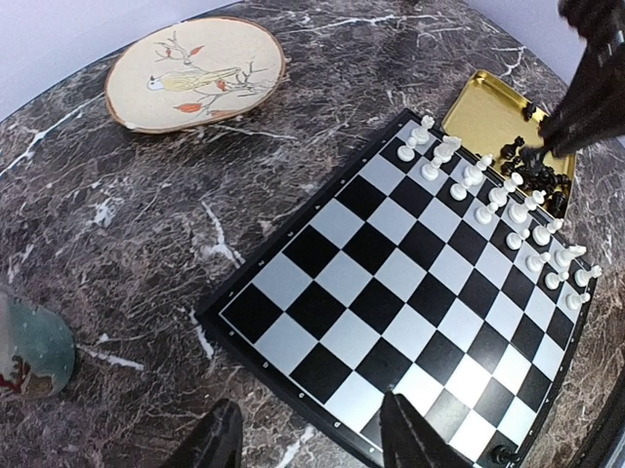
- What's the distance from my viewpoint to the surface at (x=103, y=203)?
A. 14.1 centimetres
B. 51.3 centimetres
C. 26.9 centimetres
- C
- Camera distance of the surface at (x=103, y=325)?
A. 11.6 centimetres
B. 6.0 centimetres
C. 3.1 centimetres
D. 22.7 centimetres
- D
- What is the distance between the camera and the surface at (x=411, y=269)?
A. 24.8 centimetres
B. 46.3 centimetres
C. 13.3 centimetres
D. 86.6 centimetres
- A
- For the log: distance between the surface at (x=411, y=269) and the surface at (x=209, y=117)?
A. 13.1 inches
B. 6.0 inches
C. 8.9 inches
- C
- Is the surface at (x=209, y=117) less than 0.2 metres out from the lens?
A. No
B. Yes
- A
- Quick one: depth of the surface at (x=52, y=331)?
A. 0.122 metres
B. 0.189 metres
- B
